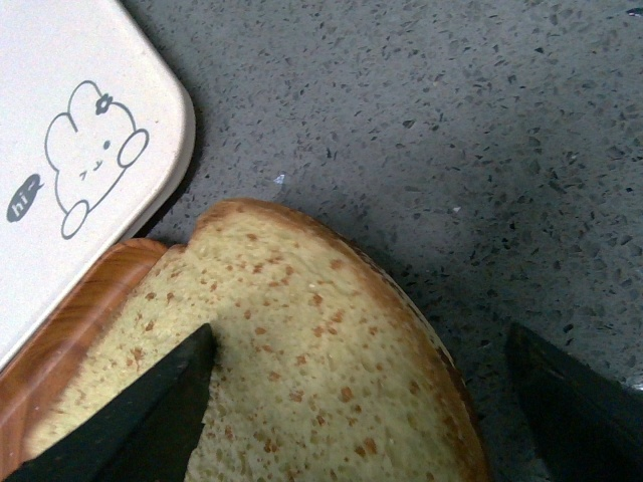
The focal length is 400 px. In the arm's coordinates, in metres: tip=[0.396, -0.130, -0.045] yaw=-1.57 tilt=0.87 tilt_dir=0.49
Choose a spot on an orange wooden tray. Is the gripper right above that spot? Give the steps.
Orange wooden tray: at (50, 356)
Spot straight below the gripper: (353, 335)
Gap right in the image ≈ -0.153 m
Gap up in the image ≈ -0.013 m
Image right, in the arm's axes = (cos(yaw), sin(yaw)) = (cos(-1.57), sin(-1.57)) = (0.001, -1.000)
Image up, in the arm's axes = (-sin(yaw), cos(yaw)) = (1.000, 0.001)
Move = gap right × image right + gap up × image up = -0.153 × (0.001, -1.000) + (-0.013) × (1.000, 0.001) = (-0.013, 0.153) m
New position = tip + move = (0.396, -0.130) + (-0.013, 0.153) = (0.383, 0.023) m
Length of the move = √((-0.013)² + 0.153²) = 0.154 m
Lined up (within 0.02 m)? 0.154 ≥ 0.02, so no
